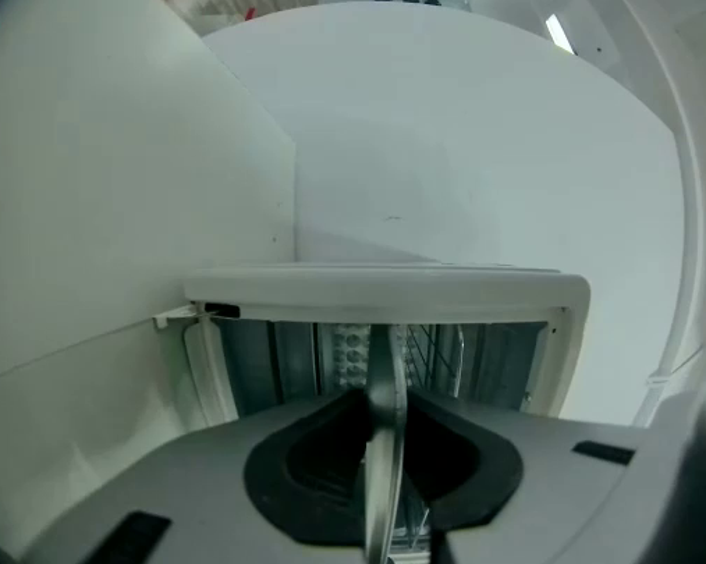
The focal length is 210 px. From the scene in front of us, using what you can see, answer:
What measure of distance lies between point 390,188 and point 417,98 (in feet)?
0.591

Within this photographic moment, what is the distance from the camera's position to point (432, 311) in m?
0.096

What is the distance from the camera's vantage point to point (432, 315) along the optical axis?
9.7cm

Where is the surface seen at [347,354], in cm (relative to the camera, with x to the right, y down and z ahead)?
(-1.1, 12.6, 35.4)

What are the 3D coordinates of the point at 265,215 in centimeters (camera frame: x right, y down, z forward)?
(-11.2, -8.4, 25.3)

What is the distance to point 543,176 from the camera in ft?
0.929

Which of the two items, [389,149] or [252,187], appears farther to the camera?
[389,149]

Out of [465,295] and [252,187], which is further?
[252,187]

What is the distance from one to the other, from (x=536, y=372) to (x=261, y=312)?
0.172 meters

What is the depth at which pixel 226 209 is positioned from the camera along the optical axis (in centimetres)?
17.9

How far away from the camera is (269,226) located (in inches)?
10.47

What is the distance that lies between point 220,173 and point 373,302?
183mm

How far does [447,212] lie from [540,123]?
0.297 meters

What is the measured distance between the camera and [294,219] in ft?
1.131

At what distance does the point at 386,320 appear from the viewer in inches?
4.12

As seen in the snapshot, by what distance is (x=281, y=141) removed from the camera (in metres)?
0.275

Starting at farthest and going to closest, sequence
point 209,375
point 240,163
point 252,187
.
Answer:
1. point 252,187
2. point 240,163
3. point 209,375
